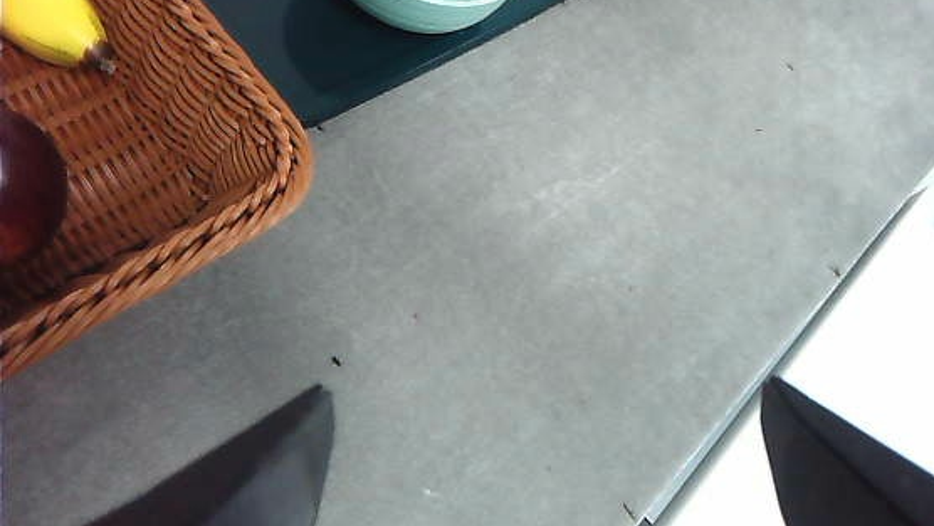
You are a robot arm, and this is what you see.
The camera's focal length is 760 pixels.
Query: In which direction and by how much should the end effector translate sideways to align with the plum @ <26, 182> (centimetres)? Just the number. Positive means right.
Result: -19
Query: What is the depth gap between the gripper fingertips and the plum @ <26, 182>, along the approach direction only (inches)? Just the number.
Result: 6
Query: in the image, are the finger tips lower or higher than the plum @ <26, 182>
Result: lower
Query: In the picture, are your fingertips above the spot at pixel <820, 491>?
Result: yes
